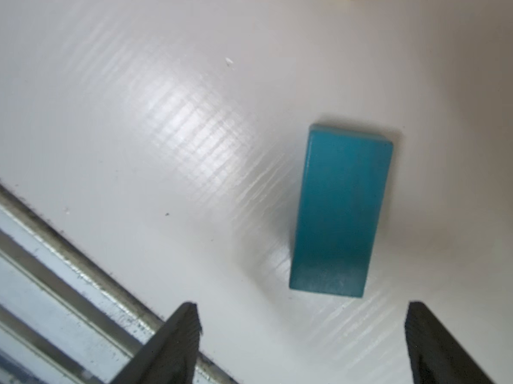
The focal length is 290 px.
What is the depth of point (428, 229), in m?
0.123
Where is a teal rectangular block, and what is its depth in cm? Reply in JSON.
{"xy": [348, 157], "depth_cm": 10.5}
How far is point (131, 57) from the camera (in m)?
0.105
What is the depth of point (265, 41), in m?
0.103
